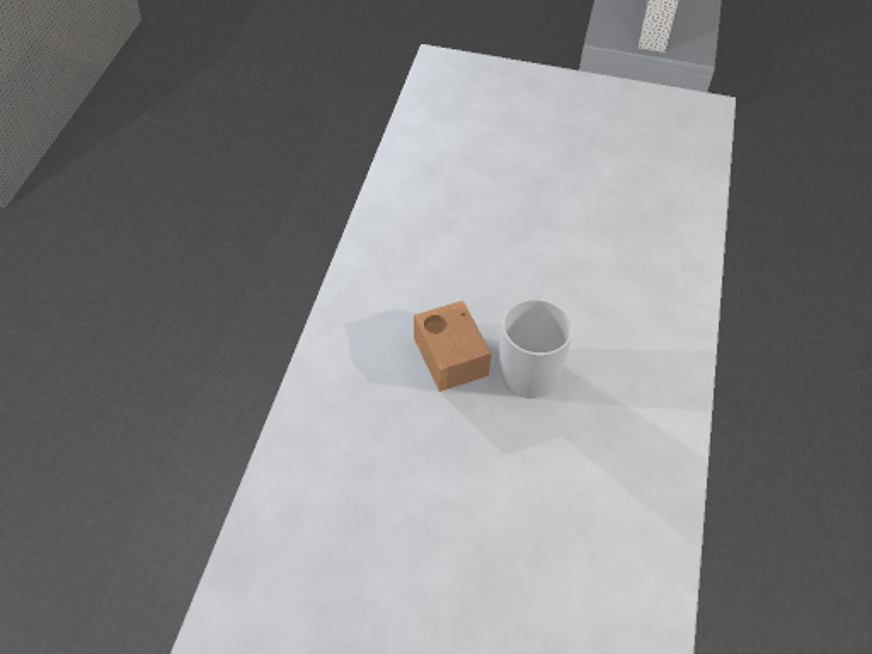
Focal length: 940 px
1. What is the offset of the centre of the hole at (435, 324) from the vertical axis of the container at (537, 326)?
122 mm.
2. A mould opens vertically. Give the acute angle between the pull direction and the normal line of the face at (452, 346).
0°.
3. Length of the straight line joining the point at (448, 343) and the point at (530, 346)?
112 mm.
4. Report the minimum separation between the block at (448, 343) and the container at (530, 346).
10 mm.
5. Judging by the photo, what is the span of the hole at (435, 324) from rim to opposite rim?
28 mm.
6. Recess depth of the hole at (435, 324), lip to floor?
11 mm.
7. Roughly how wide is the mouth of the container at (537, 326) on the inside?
75 mm.
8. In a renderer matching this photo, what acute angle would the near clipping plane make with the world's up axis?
53°.
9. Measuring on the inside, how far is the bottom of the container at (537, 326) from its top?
94 mm.
